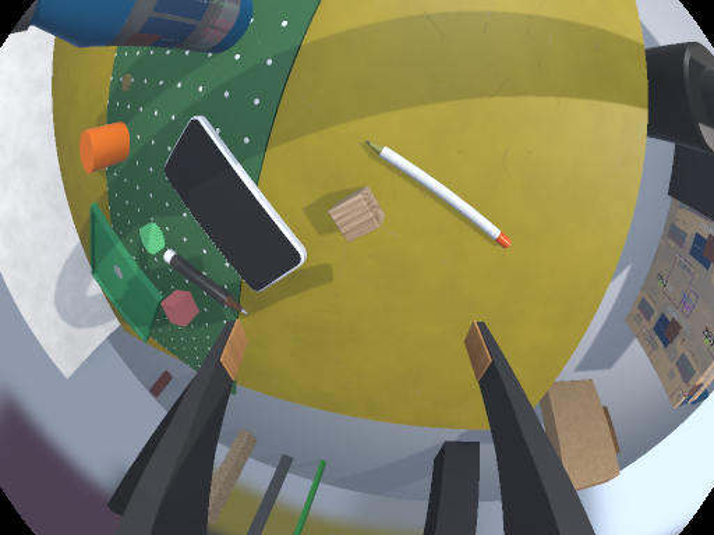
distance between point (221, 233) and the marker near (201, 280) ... 7cm
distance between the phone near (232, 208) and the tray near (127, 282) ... 31cm
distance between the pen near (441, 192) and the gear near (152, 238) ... 28cm
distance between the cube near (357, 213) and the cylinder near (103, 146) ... 26cm
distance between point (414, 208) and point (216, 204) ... 15cm
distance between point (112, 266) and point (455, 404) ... 55cm
